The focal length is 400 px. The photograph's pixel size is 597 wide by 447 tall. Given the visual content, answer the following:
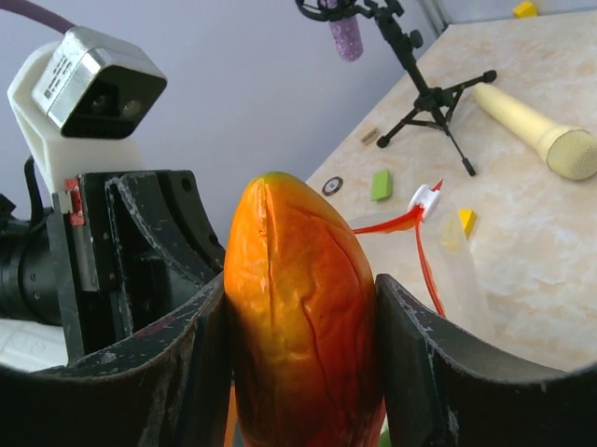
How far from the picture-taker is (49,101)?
177 millimetres

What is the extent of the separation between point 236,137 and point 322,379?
65.6 centimetres

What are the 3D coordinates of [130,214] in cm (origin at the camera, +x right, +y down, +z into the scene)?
(-7.4, -0.4, 18.3)

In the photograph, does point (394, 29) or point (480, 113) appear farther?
point (480, 113)

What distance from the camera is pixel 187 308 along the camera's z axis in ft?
0.35

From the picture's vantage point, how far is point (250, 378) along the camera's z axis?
0.354 feet

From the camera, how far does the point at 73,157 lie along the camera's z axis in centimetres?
18.3

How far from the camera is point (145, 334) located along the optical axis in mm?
91

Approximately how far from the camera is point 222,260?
20.4 centimetres

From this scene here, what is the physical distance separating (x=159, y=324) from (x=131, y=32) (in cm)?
62.8

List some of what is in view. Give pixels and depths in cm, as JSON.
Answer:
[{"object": "orange-yellow fruit", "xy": [298, 233], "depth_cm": 11.2}]

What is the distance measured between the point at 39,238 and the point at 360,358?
0.582 ft

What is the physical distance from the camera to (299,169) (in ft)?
2.60

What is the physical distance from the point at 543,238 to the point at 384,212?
0.21 meters

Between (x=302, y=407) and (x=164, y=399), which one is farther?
(x=302, y=407)

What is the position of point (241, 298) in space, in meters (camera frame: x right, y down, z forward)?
(-0.015, 0.021, 0.111)

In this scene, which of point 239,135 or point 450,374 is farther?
point 239,135

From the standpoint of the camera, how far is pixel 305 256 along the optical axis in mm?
111
